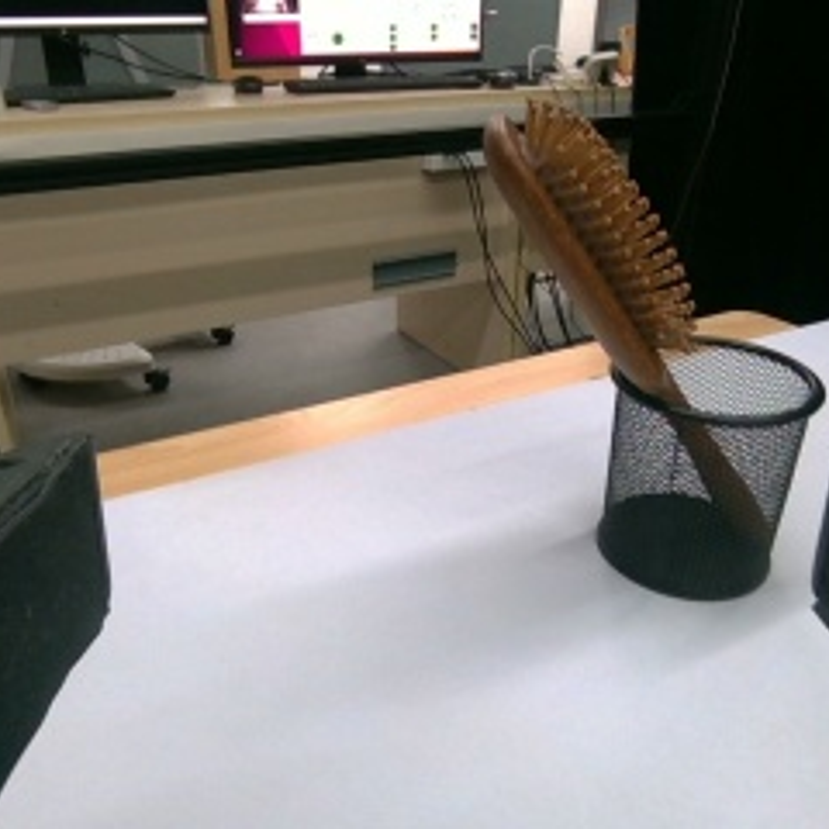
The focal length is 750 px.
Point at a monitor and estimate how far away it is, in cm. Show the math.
Pixel: (343, 36)
Edge pixels: (229, 37), (478, 37)
Size in the image = 478 - 229 = 249 px
Actual size ≈ 60.4 cm
Distance from the camera = focal length × actual size / size in the image = 750 × 60.4 / 249 = 181.9 cm
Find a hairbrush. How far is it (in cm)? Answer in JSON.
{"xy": [571, 195], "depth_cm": 27.7}
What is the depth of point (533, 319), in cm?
188.8
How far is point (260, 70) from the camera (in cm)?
168.2
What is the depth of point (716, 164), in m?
1.425
